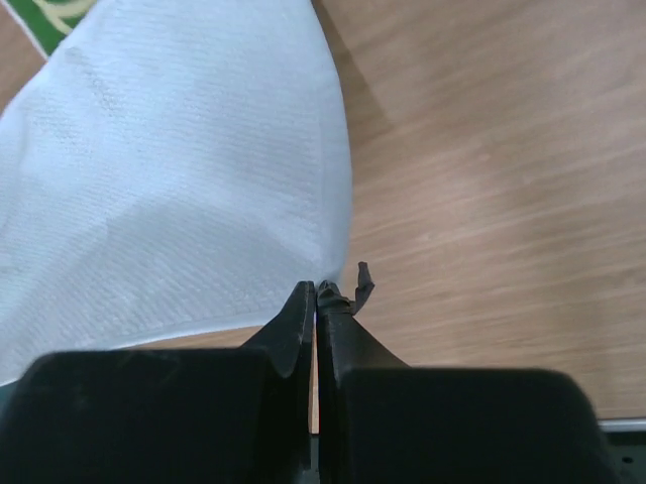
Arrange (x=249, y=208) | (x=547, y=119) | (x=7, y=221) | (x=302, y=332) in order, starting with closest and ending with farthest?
(x=302, y=332), (x=547, y=119), (x=249, y=208), (x=7, y=221)

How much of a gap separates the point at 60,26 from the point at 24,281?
0.204m

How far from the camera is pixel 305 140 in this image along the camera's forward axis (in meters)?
0.235

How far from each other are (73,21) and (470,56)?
0.818 ft

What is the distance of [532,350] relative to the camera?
0.267 m

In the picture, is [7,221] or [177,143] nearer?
[177,143]

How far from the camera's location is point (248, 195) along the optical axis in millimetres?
252

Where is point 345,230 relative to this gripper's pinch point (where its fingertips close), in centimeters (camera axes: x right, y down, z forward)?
(1.6, -2.5, 10.6)

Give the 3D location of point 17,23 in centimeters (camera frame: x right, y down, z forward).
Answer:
(-21.3, -15.2, 27.3)

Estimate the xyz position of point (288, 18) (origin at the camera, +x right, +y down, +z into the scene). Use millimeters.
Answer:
(-20, -121, 213)

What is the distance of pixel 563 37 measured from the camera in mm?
183

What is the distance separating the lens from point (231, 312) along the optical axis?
0.870 ft

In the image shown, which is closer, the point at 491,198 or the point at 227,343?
the point at 491,198

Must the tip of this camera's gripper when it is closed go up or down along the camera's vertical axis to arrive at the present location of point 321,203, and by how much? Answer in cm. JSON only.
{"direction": "up", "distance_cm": 4.1}

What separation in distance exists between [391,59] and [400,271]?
0.133m

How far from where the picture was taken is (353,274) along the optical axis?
283mm

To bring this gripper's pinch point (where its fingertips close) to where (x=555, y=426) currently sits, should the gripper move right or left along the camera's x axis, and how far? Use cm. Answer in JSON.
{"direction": "right", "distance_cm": 2.1}

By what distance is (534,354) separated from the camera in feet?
0.880

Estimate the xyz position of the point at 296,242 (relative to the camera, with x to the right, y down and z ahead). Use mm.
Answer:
(-18, 1, 248)

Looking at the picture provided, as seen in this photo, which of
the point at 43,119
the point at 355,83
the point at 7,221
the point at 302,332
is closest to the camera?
the point at 302,332

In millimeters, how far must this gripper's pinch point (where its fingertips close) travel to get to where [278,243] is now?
107

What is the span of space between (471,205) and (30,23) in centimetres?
31.6

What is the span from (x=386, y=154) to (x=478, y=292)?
0.110 m

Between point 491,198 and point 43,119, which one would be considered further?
point 43,119

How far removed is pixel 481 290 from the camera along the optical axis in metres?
0.258

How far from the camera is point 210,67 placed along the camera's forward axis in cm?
23.4

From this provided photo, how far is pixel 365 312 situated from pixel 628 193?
0.577 ft
